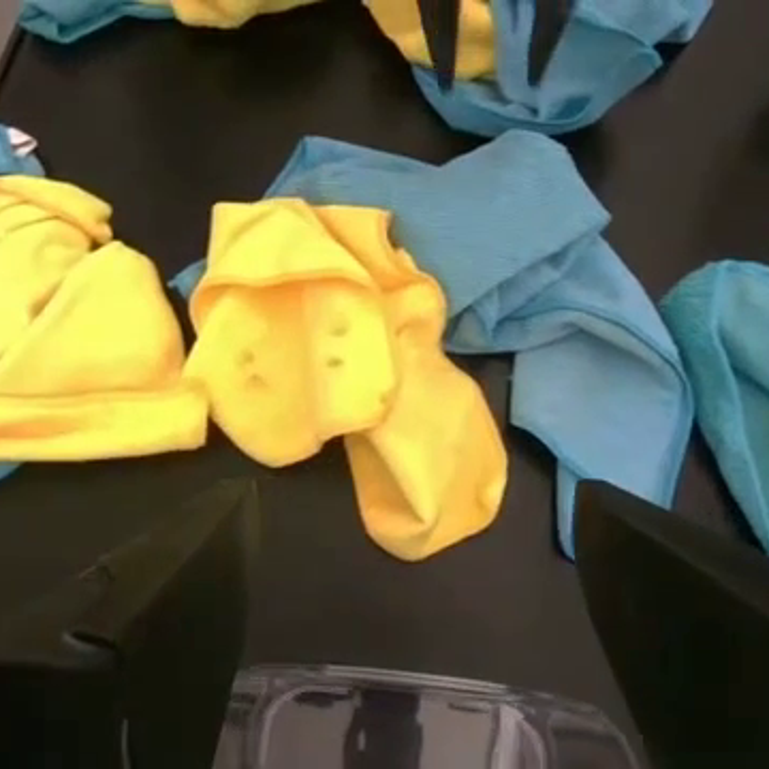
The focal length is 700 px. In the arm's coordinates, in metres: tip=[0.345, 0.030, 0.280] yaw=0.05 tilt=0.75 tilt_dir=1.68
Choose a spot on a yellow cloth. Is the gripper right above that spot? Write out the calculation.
Yellow cloth: pixel (317, 362)
Where the gripper would land: (407, 625)
Offset right in the image ≈ -0.044 m
Offset up in the image ≈ 0.128 m
Image right, in the arm's axes = (cos(yaw), sin(yaw)) = (cos(0.05), sin(0.05)) = (0.999, 0.050)
Image up, in the arm's axes = (-sin(yaw), cos(yaw)) = (-0.050, 0.999)
Move = offset right × image right + offset up × image up = -0.044 × (0.999, 0.050) + 0.128 × (-0.050, 0.999) = (-0.050, 0.126) m
Target = tip + move = (0.345, 0.030) + (-0.050, 0.126) = (0.295, 0.156) m
Distance to move = √((-0.050)² + 0.126²) = 0.136 m
Lined up (within 0.02 m)? 0.136 ≥ 0.02, so no
